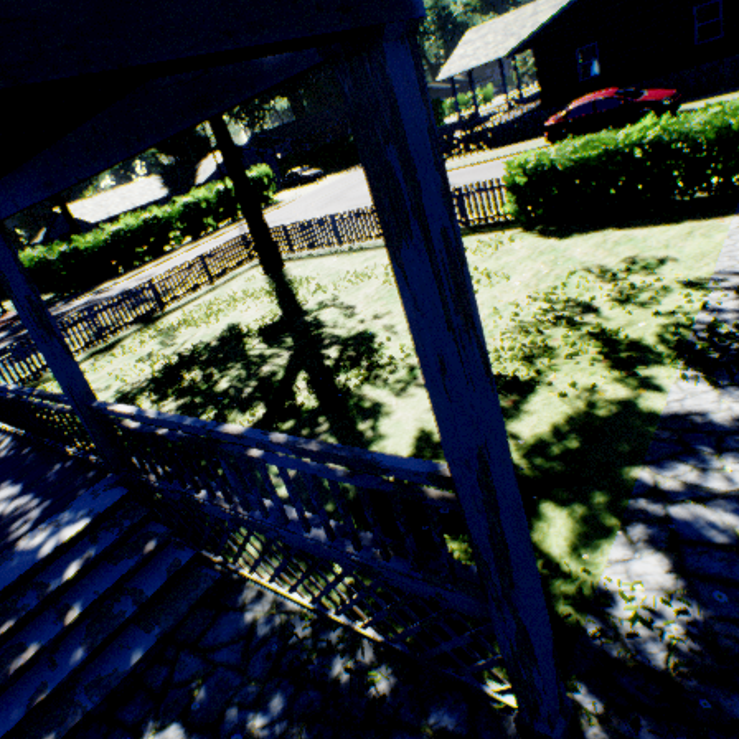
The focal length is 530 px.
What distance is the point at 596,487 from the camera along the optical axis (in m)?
5.55

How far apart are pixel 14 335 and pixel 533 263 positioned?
975 inches

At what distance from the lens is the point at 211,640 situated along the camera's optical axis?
5.02 m

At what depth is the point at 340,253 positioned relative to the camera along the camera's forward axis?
18.6 meters

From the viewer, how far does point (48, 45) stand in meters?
0.96

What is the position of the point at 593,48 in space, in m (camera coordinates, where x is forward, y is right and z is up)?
(36.20, 14.59, 21.30)

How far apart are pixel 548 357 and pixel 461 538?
3584 mm

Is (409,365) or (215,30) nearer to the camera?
(215,30)

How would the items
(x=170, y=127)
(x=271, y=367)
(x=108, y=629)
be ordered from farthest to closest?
(x=271, y=367) → (x=108, y=629) → (x=170, y=127)

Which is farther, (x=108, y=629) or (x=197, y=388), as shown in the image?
(x=197, y=388)

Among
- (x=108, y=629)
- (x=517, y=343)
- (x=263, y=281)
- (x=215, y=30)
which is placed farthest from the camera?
(x=263, y=281)

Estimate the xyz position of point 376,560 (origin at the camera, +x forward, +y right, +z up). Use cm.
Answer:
(386, 3, -137)

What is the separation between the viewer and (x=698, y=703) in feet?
12.0

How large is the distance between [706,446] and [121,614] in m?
5.98

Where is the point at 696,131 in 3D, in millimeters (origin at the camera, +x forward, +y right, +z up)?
(11376, 6567, 4859)

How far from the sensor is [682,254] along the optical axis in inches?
394

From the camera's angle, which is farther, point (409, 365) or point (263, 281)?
point (263, 281)

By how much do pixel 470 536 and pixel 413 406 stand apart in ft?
16.1

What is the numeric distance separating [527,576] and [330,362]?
292 inches

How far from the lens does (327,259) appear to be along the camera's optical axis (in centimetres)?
1838

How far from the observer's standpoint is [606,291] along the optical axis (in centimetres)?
956

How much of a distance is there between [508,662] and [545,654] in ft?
0.77

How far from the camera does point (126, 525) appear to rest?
5.53 meters
